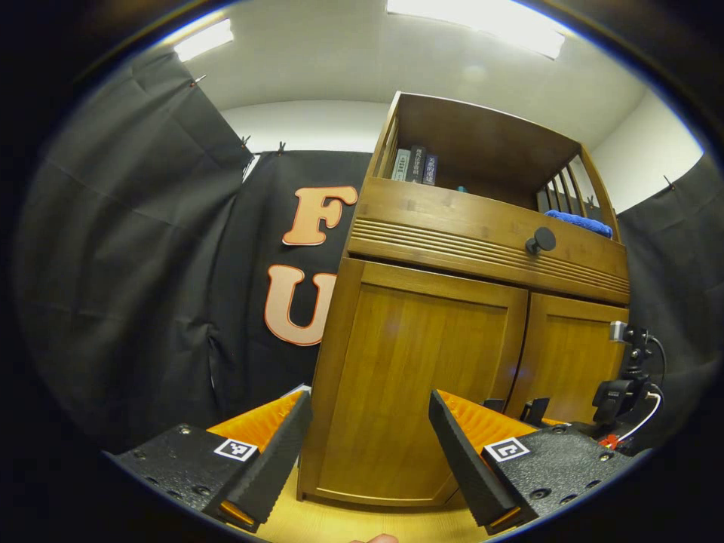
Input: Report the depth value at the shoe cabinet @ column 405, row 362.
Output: ~28.5 cm
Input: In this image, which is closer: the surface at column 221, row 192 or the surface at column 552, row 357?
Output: the surface at column 552, row 357
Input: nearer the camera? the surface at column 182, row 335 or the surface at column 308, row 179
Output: the surface at column 182, row 335
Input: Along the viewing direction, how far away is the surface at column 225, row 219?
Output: ~92.7 cm
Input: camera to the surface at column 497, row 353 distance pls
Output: ~27.5 cm
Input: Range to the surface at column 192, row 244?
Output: ~77.8 cm
